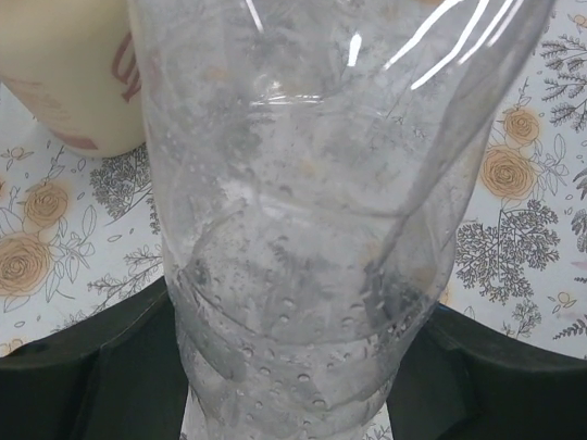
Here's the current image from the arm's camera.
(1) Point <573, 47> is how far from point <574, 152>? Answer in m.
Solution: Just about 0.095 m.
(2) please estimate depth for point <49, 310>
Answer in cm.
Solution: Estimated at 25.1 cm.
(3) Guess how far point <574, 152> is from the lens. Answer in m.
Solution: 0.308 m from the camera.
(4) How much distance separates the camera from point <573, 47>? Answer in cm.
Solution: 33.7 cm or so.
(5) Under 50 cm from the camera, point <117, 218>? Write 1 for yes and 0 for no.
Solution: 1
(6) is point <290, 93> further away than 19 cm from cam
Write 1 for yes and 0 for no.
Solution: 1
